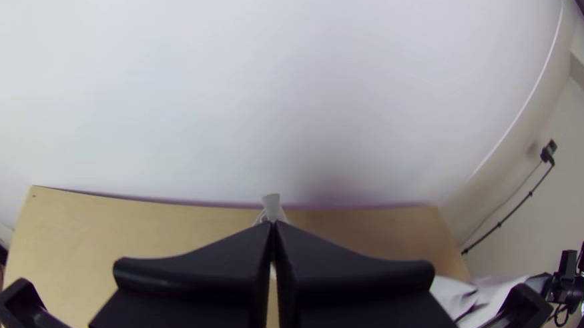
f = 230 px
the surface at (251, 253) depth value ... 61 mm
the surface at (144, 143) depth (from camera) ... 305 mm
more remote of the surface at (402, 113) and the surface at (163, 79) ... the surface at (402, 113)
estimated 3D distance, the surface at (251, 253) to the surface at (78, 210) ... 452 mm
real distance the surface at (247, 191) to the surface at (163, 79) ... 272 mm
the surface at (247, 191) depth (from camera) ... 452 mm
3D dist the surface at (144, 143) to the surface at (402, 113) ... 462 mm
